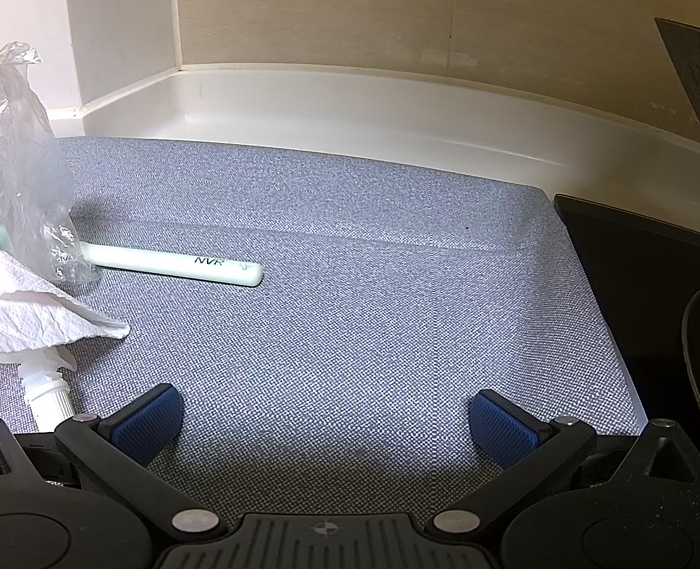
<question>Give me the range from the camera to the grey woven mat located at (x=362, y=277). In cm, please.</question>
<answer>20.3 cm</answer>
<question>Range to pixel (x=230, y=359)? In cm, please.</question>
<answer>16.3 cm</answer>
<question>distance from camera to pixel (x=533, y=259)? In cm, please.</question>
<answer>21.0 cm</answer>
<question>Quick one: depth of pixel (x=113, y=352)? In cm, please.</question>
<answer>16.1 cm</answer>
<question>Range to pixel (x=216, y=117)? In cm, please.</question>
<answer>41.0 cm</answer>
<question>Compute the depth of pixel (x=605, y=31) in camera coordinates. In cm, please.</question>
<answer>29.5 cm</answer>
